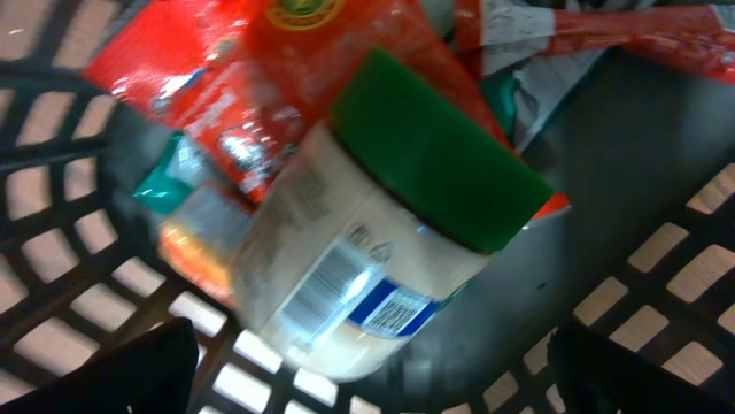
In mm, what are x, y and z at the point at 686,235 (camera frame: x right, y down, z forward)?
(142, 12, 166)

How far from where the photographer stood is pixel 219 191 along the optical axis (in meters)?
0.146

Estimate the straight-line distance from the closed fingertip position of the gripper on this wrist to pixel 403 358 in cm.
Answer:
13.9

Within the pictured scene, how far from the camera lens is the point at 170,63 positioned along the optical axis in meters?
0.134

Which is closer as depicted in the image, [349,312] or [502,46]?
[349,312]

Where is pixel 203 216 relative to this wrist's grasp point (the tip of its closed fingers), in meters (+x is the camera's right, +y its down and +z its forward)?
(-0.060, -0.030, 0.042)

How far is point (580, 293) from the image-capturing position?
0.631 feet

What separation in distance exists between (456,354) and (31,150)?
0.219 meters

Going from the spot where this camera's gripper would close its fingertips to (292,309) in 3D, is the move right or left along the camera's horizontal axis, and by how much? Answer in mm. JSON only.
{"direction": "left", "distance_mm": 19}

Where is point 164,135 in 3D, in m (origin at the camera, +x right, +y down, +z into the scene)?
(-0.095, -0.033, 0.172)

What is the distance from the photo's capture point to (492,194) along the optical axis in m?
0.085

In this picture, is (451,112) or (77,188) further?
(77,188)

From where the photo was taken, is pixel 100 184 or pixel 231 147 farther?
pixel 100 184

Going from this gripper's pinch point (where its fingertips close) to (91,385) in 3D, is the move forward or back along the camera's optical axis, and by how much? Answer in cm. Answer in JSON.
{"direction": "back", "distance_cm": 3.1}

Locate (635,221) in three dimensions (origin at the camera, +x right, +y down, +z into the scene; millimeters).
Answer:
(134, 7, 186)

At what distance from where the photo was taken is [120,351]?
0.244 feet

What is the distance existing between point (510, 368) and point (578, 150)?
11.9cm

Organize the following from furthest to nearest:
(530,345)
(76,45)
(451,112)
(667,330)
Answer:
(530,345)
(667,330)
(76,45)
(451,112)

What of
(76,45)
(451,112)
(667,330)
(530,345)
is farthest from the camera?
(530,345)

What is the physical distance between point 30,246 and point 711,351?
258 millimetres

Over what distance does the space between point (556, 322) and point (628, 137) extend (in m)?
0.100

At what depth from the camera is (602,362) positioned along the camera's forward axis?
7.4 centimetres

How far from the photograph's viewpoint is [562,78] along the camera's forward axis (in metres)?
0.167

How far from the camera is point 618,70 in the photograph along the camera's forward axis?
0.562 ft

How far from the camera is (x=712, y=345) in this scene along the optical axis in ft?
0.455

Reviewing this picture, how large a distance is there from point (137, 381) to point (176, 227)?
67 mm

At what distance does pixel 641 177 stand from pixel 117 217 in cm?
25.6
